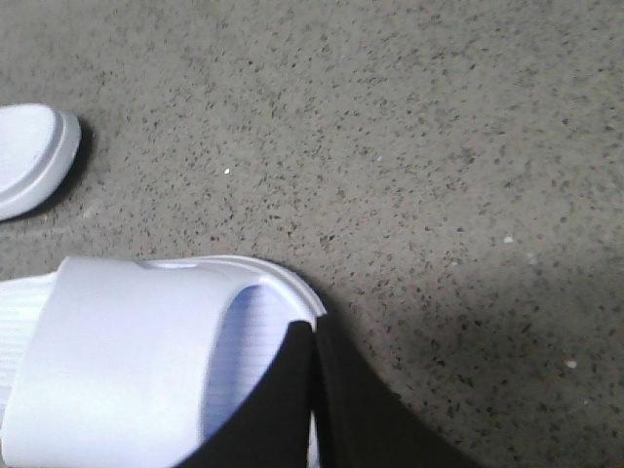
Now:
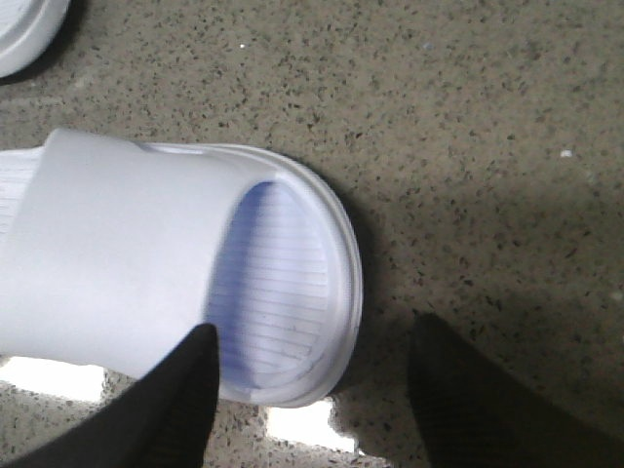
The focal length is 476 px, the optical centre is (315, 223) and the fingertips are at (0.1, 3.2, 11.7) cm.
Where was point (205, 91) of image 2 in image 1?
[197, 211]
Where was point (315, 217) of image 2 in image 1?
[297, 314]
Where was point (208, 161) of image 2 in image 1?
[200, 273]
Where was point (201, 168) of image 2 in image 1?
[194, 280]
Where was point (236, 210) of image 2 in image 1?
[226, 313]
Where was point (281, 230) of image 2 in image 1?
[269, 328]
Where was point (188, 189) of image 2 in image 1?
[184, 299]
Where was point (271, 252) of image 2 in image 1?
[261, 349]
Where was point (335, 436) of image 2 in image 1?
out of view
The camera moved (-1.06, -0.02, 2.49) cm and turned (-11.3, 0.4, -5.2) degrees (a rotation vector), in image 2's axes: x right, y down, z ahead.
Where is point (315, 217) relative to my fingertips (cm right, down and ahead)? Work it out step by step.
In image 1: (297, 314)
Lens distortion: small
With the camera's turn undone = (297, 314) rotated by (11.3, -0.4, 5.2) degrees = (290, 217)
Shift in x = 290 - 315 = -25 px
Pixels from centre = 290 - 315 = -25 px
Depth = (focal length * move right - pixels from centre * move ahead) / shift = (476 * (-1.06) - (-25) * 2.49) / (-25) = (-504.56 - (-62.25)) / (-25) = -442.31 / (-25) = 17.7 cm
Right of the camera = (x - centre x) * depth / focal length = (315 - 315) * 17.7 / 476 = 0.0 cm
Down from the camera = (y - centre y) * depth / focal length = (217 - 223) * 17.7 / 476 = -0.2 cm
From the fingertips = (right, down, depth) - fingertips = (0.0, -0.2, 17.7) - (0.1, 3.2, 11.7) = (-0.1, -3.4, 6.0) cm
Would closing now pinch that exact spot? no
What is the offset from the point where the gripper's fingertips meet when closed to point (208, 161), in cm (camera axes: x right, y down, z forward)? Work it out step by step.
In image 1: (200, 273)
Lens distortion: small
With the camera's turn undone = (200, 273) rotated by (11.3, -0.4, 5.2) degrees = (197, 168)
Shift in x = 197 - 208 = -11 px
Pixels from centre = 197 - 315 = -118 px
Depth = (focal length * move right - pixels from centre * move ahead) / shift = (476 * (-1.06) - (-118) * 2.49) / (-11) = (-504.56 - (-293.82)) / (-11) = -210.74 / (-11) = 19.2 cm
Right of the camera = (x - centre x) * depth / focal length = (208 - 315) * 19.2 / 476 = -4.3 cm
Down from the camera = (y - centre y) * depth / focal length = (161 - 223) * 19.2 / 476 = -2.5 cm
From the fingertips = (right, down, depth) - fingertips = (-4.3, -2.5, 19.2) - (0.1, 3.2, 11.7) = (-4.4, -5.7, 7.5) cm
Would closing now pinch that exact spot? no
